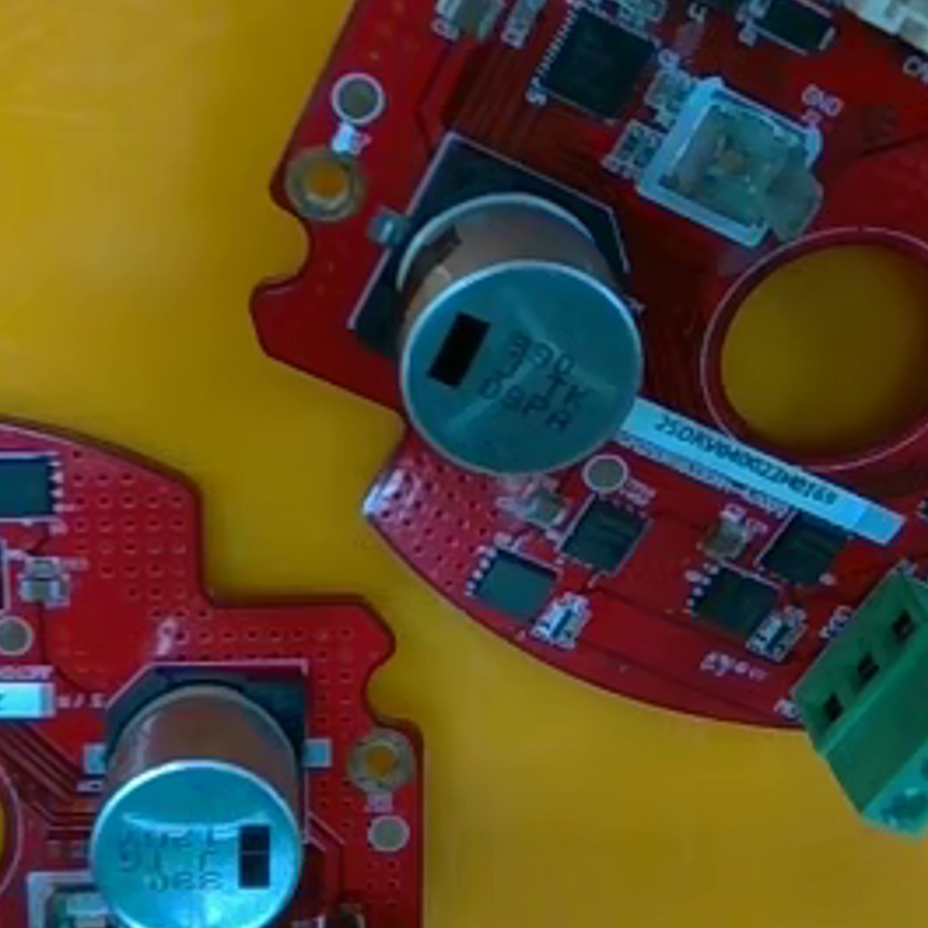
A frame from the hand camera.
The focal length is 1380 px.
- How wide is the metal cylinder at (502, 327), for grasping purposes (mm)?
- 16 mm.
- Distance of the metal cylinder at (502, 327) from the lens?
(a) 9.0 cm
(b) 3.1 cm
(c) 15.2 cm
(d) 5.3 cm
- (a)
